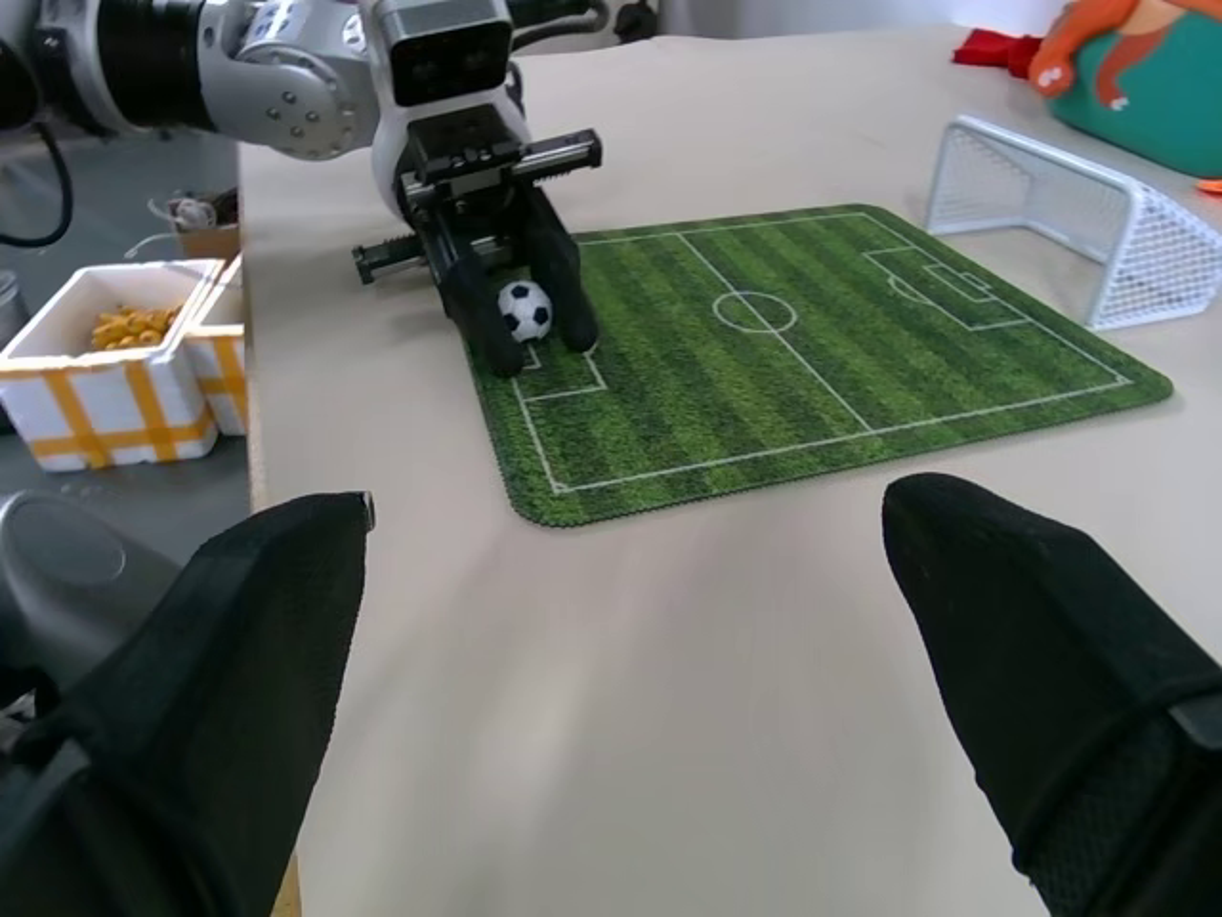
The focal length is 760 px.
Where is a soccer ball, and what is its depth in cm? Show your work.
Pixel: (524, 300)
Opposite edges: (515, 281), (540, 339)
Span in pixels = √((540 - 515)² + (339 - 281)²) = 63 px
Physical span ≈ 2.3 cm
Distance from the camera = focal length × physical span / span in pixels = 760 × 2.3 / 63 = 27.7 cm
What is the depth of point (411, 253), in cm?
29.9
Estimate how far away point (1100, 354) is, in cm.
27.5
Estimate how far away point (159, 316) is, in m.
1.541
